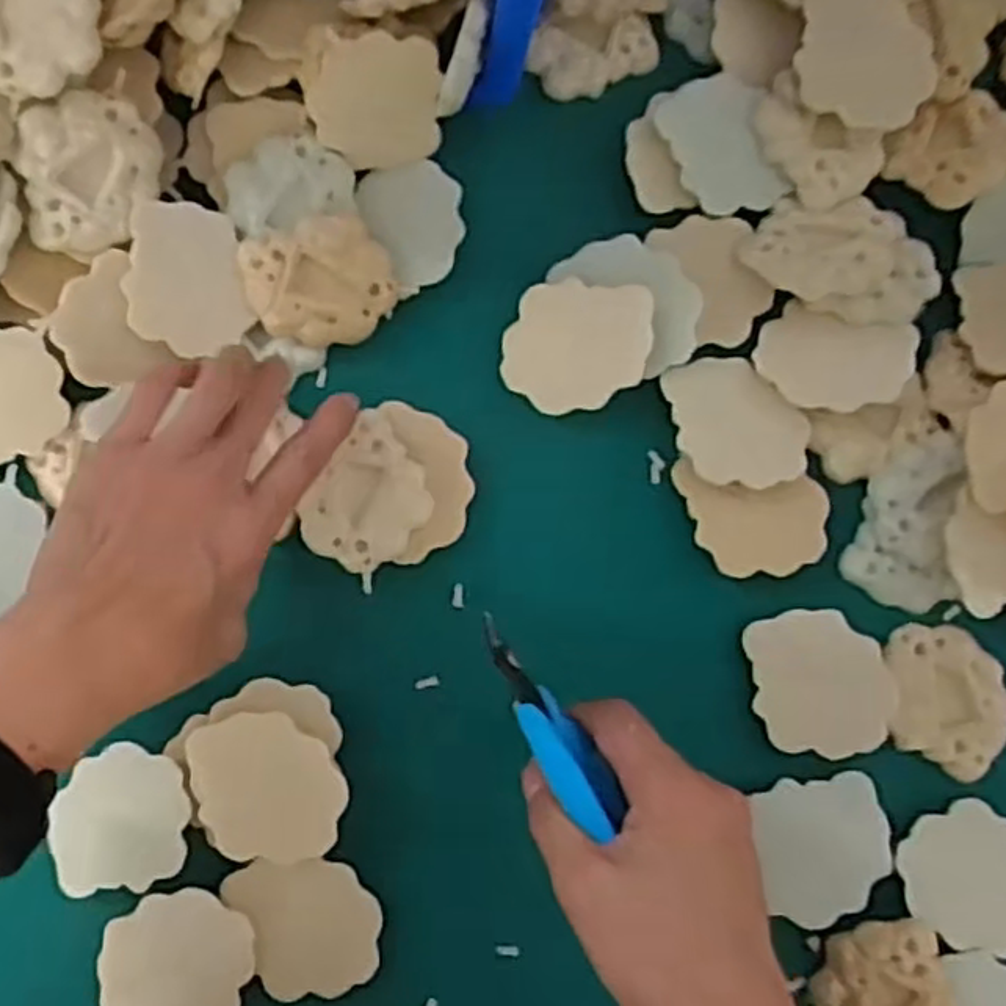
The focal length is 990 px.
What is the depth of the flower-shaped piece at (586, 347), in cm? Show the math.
Edge pixels: (501, 344), (653, 344)
Actual size ≈ 6.7 cm
Size in pixels = 653 − 501 = 152 px
Distance from the camera = focal length × actual size ÷ size in pixels = 990 × 6.7 ÷ 152 = 43.6 cm
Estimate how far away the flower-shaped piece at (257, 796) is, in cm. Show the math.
Edge pixels: (189, 787), (348, 787)
Actual size ≈ 6.5 cm
Size in pixels = 348 − 189 = 159 px
Distance from the camera = focal length × actual size ÷ size in pixels = 990 × 6.5 ÷ 159 = 40.5 cm
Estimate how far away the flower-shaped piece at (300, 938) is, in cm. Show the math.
Edge pixels: (224, 903), (380, 904)
Actual size ≈ 6.5 cm
Size in pixels = √((380 − 224)² + (904 − 903)²) = 156 px
Distance from the camera = focal length × actual size ÷ size in pixels = 990 × 6.5 ÷ 156 = 41.2 cm
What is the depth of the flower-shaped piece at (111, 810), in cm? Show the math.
Edge pixels: (120, 741), (119, 888)
Actual size ≈ 6.2 cm
Size in pixels = √((120 − 119)² + (888 − 741)²) = 147 px
Distance from the camera = focal length × actual size ÷ size in pixels = 990 × 6.2 ÷ 147 = 41.8 cm
